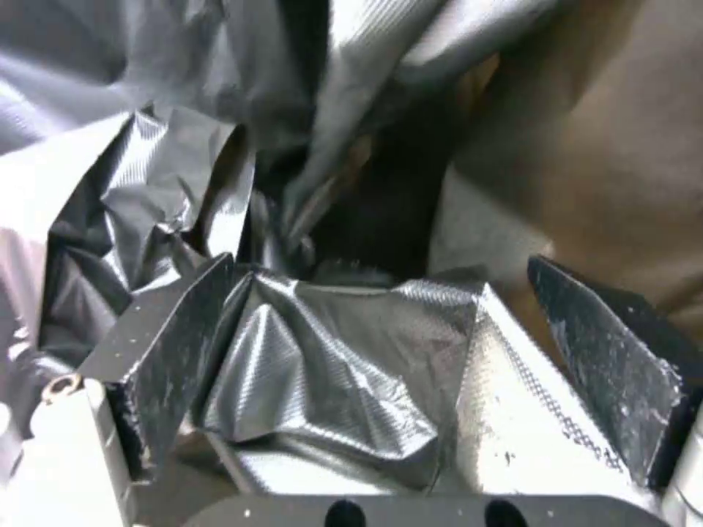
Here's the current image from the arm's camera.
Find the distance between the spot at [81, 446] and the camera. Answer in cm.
6.3 cm
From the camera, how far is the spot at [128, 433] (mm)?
72 mm
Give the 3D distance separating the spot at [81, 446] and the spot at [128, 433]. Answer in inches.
0.4 in
